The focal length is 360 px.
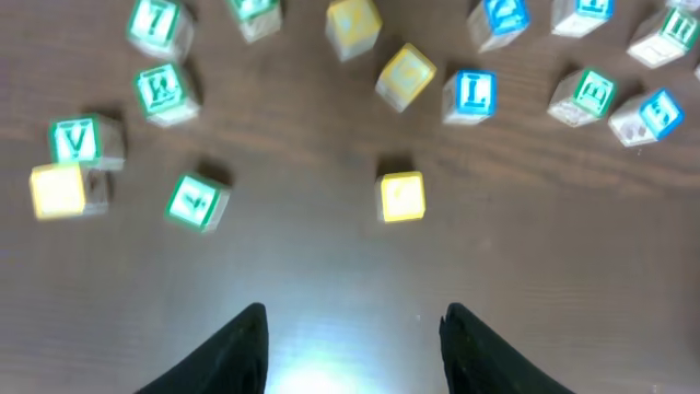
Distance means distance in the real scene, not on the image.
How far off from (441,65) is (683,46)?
0.191 meters

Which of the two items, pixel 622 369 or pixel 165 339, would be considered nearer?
pixel 165 339

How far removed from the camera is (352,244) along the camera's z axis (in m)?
0.282

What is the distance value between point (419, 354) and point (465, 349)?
0.774ft

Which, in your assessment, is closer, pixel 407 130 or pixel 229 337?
pixel 229 337

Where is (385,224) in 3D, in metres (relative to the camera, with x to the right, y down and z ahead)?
(0.026, 0.022, 0.284)

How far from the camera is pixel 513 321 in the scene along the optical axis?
29.4 centimetres

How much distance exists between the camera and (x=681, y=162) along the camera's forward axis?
1.023ft

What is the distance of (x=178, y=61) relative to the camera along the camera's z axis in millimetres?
268

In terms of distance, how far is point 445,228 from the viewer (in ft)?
0.949

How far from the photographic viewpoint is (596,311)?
0.301 meters

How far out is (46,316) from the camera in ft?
0.846

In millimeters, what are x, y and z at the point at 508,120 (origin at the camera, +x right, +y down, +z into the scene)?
(130, -64, 296)

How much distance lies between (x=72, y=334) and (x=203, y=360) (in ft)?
0.896

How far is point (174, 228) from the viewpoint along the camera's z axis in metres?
0.268

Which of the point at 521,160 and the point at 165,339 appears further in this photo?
the point at 521,160

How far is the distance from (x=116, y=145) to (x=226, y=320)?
15.2cm
